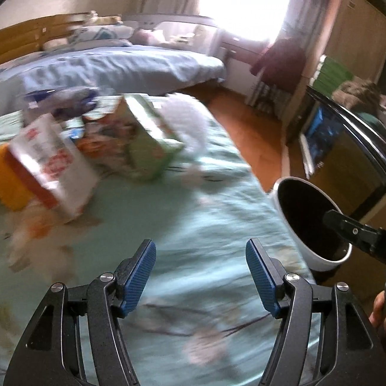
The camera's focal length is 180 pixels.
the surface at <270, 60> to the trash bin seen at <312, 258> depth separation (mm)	1276
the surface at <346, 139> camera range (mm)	428
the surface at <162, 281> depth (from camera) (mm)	125
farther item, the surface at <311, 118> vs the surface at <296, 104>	surface at <296, 104>
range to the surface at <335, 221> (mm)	132
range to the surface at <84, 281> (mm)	108
